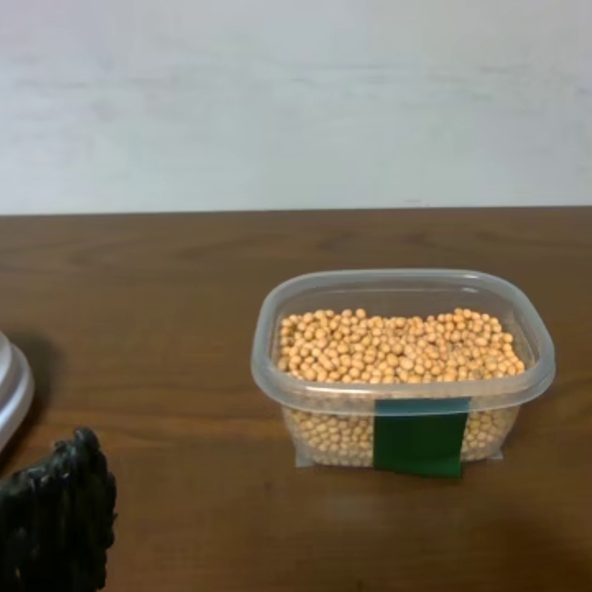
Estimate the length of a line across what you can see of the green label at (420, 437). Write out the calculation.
Actual size ≈ 4.5 cm
Endpoints: (374, 437), (462, 437)
Size in pixels = 462 - 374 = 88 px
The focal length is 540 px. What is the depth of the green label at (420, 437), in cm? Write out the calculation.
Depth = focal length * actual size / size in pixels = 540 * 4.5 / 88 = 27.6 cm
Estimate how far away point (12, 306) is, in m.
0.44
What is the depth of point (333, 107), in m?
0.56
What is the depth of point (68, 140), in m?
0.56
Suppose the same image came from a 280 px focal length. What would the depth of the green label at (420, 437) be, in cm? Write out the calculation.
Depth = focal length * actual size / size in pixels = 280 * 4.5 / 88 = 14.3 cm
